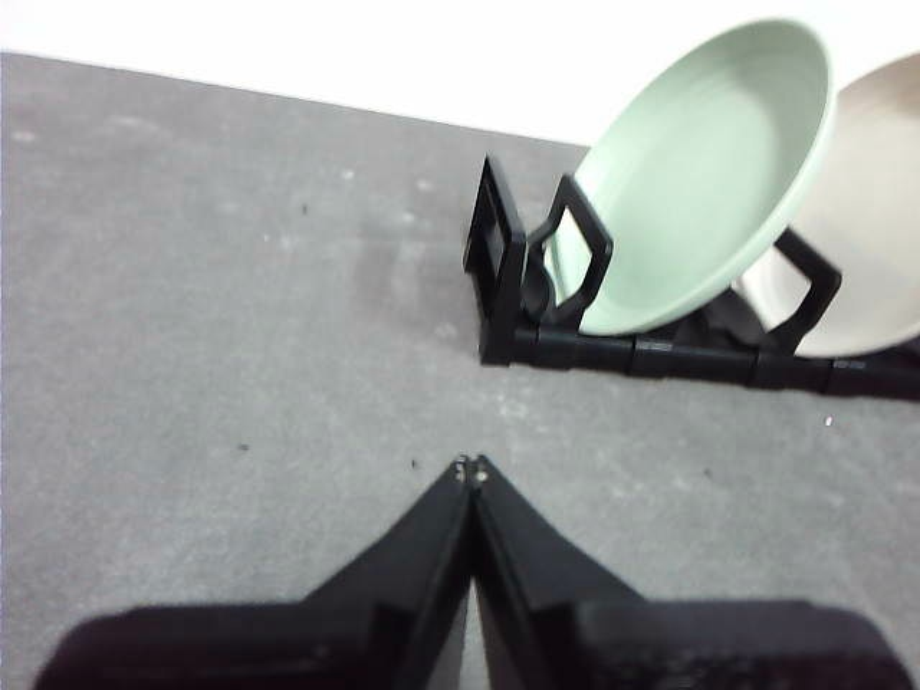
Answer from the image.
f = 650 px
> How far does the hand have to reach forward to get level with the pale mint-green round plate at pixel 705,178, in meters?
0.268 meters
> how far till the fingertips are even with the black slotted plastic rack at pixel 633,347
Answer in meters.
0.234 meters
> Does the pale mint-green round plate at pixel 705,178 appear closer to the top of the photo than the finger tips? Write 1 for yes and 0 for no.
1
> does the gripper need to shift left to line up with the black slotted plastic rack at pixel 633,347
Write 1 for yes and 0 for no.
0
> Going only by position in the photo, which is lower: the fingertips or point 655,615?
Point 655,615
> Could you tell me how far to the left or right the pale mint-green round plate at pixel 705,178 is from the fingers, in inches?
Right: 5.3 inches
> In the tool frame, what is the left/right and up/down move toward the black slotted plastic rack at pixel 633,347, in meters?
Right: 0.093 meters and down: 0.059 meters
